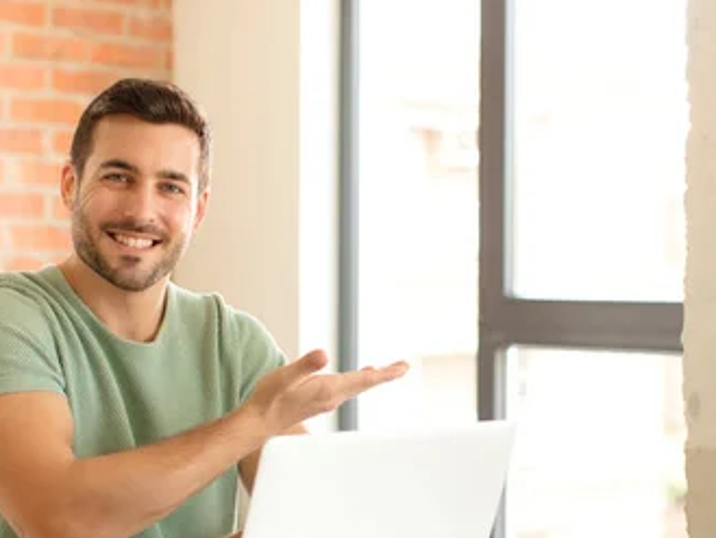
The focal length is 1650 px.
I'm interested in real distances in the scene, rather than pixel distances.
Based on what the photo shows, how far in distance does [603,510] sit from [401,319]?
740 mm

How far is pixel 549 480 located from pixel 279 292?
2.80 feet

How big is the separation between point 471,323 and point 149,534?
6.09ft

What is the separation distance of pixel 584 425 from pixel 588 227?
0.49 m

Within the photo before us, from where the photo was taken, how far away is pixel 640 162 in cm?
386

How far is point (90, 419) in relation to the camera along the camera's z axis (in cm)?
241

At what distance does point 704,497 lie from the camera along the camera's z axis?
105 inches

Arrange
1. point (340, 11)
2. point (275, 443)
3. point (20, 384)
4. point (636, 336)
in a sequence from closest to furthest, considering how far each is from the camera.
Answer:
point (275, 443)
point (20, 384)
point (636, 336)
point (340, 11)

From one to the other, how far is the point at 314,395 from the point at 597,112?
2100 mm

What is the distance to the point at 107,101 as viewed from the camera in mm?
2542

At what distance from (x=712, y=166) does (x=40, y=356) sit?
3.60 feet

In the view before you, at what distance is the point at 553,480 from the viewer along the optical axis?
4.10 metres

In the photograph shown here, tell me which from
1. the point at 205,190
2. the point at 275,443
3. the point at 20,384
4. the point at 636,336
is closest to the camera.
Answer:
the point at 275,443

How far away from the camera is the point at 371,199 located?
14.3 ft

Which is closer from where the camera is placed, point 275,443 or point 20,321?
point 275,443

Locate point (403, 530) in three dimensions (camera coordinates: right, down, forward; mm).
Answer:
(46, 264, 1668)

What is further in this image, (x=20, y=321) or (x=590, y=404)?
(x=590, y=404)

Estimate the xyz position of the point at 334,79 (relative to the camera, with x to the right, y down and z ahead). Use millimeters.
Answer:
(-62, -495, 4346)

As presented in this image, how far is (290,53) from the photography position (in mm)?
4308

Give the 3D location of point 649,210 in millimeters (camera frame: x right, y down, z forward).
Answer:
(685, -138, 3867)

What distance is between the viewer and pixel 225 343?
8.61 ft

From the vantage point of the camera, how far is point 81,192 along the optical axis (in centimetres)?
257

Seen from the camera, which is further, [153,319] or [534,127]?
[534,127]
